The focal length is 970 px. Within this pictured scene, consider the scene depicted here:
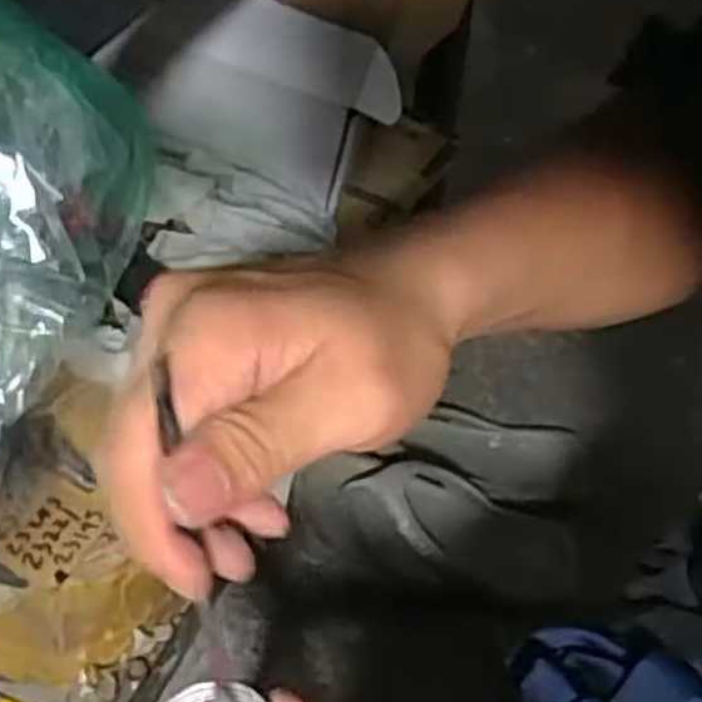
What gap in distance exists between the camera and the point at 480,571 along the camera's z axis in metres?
0.910

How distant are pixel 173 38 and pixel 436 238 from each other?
0.435 meters

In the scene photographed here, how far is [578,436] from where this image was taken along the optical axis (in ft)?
3.499

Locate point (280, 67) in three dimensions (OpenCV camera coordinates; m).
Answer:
(-0.050, -0.197, 0.693)

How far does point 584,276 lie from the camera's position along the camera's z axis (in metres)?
0.376

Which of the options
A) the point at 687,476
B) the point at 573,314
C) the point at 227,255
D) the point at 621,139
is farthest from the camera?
the point at 621,139

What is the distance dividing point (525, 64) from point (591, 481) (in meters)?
0.938

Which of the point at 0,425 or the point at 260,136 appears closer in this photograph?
the point at 0,425

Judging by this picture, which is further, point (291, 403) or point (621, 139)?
point (621, 139)

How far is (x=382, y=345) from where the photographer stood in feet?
0.880

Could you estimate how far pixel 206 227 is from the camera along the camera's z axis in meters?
0.713

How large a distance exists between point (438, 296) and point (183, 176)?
44.0cm

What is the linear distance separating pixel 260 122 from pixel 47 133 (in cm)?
46.8

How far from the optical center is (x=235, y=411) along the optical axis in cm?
25.2

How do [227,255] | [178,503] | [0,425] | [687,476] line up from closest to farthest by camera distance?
[178,503] < [0,425] < [227,255] < [687,476]

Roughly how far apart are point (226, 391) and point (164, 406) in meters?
0.020

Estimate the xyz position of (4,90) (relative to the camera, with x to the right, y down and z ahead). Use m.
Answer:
(-0.086, -0.064, 0.245)

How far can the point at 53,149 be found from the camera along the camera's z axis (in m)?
0.257

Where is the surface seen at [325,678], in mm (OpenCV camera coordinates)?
(-24, 301, 868)

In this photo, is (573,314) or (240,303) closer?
(240,303)

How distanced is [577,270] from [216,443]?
18.2 cm

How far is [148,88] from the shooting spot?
70.6cm

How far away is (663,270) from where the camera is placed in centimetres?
40.8
